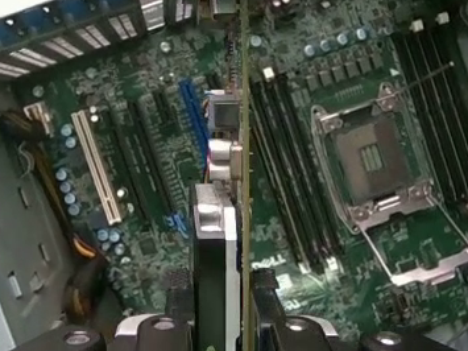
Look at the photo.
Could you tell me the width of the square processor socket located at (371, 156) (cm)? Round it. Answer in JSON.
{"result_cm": 5}
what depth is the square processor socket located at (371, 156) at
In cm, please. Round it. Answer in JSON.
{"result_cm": 39}
